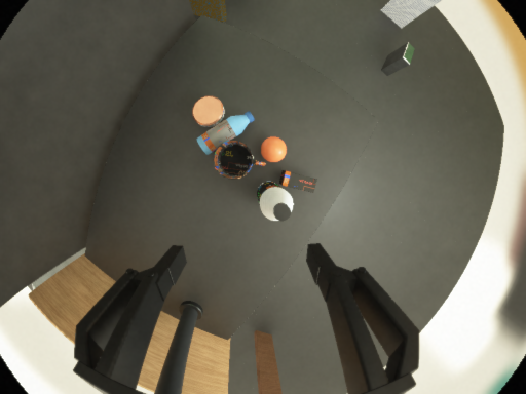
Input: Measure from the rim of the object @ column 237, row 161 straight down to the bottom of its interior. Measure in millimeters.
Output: 91 millimetres.
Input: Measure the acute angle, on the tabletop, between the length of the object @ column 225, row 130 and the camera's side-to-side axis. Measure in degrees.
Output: 32 deg.
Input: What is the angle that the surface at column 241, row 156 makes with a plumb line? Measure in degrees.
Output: 89 deg.
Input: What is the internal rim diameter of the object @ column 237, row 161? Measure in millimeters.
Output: 86 millimetres.
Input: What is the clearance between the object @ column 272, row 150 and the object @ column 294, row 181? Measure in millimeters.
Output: 29 millimetres.
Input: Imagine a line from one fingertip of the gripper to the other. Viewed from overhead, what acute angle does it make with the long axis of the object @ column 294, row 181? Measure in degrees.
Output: 15 deg.
